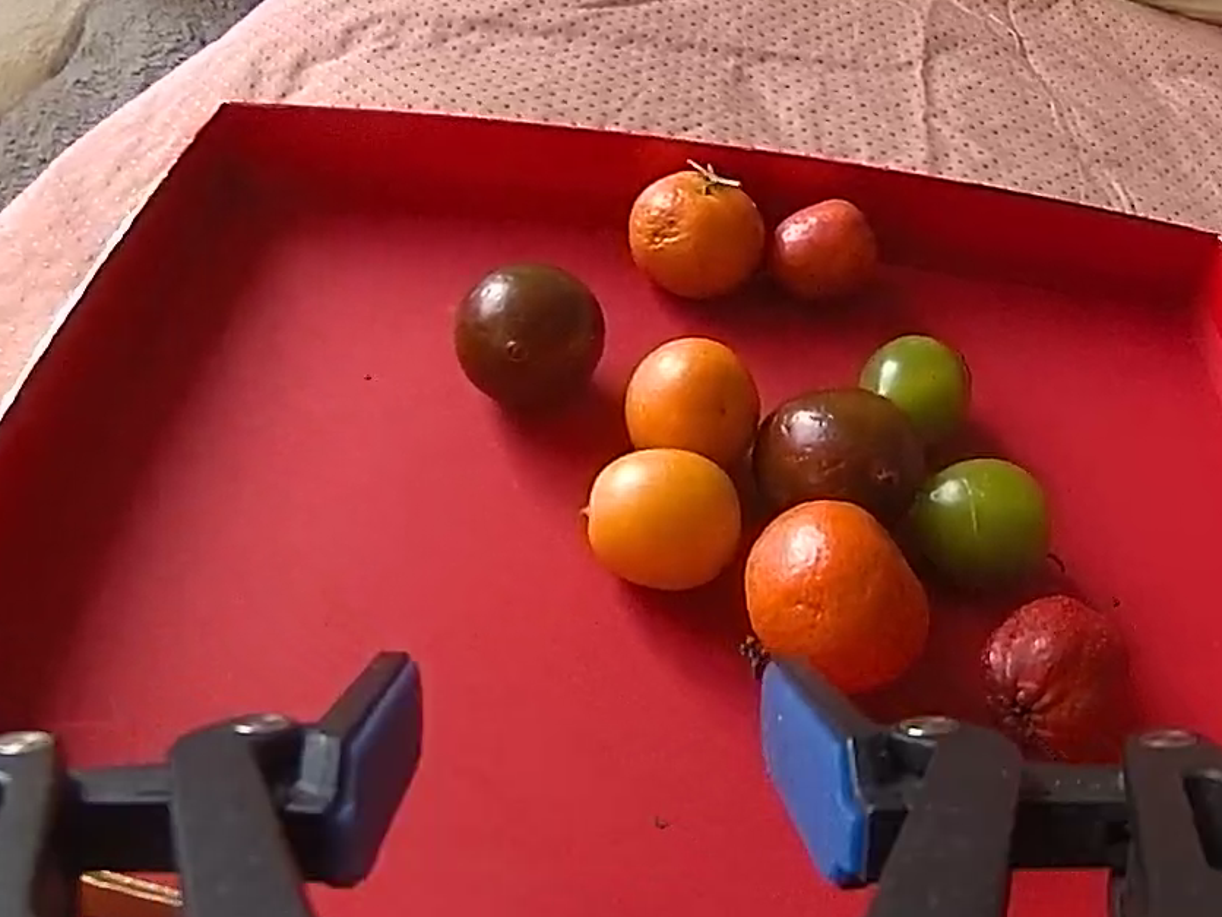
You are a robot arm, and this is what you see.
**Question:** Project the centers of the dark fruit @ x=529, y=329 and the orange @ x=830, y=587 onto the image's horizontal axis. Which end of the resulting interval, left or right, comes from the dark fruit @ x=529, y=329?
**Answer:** Left.

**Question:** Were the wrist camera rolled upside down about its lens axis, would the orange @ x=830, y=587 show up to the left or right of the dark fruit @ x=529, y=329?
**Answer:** Left.

